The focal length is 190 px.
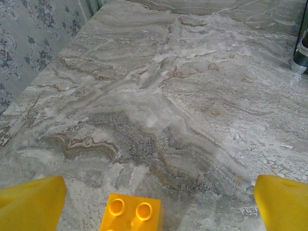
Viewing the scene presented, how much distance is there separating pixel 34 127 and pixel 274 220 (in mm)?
228

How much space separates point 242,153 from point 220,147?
19 millimetres

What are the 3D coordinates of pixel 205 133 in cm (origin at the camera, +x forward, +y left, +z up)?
(18.0, -4.7, -1.7)

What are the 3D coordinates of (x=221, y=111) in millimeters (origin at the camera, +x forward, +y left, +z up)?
(195, -67, 5)

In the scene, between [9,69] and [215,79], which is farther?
[9,69]

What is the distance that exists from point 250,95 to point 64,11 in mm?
386

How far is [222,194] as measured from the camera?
145 millimetres

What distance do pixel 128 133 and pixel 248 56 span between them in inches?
7.28

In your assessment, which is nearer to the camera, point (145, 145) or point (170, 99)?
point (145, 145)

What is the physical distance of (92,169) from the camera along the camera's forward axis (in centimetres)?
16.9

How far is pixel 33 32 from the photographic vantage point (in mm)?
318

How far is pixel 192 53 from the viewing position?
0.26 meters

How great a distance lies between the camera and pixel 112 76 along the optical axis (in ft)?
0.81

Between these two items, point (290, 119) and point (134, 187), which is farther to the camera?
point (290, 119)

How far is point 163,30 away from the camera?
30.7 centimetres

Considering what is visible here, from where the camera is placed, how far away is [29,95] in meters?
0.24

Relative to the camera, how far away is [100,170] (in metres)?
0.17

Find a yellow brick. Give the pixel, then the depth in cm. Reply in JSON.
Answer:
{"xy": [132, 213], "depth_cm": 10.7}
